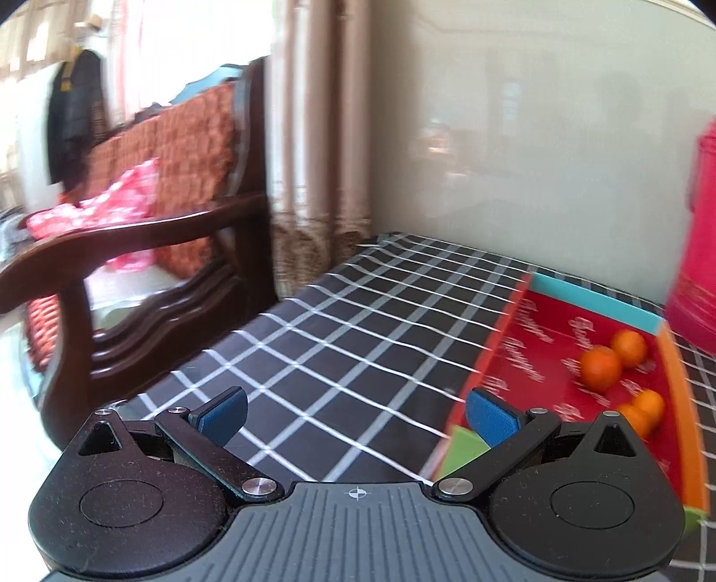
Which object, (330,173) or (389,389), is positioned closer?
(389,389)

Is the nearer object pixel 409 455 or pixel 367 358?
pixel 409 455

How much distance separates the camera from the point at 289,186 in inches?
21.41

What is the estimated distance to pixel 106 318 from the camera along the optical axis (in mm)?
482

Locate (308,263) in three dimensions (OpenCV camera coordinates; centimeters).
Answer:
(-8.7, -8.1, 58.9)

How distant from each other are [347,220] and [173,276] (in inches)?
17.33

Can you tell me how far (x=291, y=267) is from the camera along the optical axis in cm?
61.5

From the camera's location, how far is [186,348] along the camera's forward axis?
0.58 meters

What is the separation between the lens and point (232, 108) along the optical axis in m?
0.58

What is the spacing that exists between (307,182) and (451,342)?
37.3 centimetres

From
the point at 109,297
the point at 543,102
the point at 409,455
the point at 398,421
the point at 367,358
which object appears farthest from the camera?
the point at 109,297

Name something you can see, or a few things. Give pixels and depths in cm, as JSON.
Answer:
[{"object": "dark wooden armchair", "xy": [148, 233], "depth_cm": 43.6}, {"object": "box", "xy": [528, 372], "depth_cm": 25.9}]

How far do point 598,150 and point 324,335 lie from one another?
49.4cm

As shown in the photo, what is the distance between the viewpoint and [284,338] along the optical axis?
1.002 feet

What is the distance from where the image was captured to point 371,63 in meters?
0.52

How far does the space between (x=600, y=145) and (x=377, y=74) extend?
1.393 ft

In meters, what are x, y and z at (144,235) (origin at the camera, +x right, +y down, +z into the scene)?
(-0.328, -0.113, 0.432)

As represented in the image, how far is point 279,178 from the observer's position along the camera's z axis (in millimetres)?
548
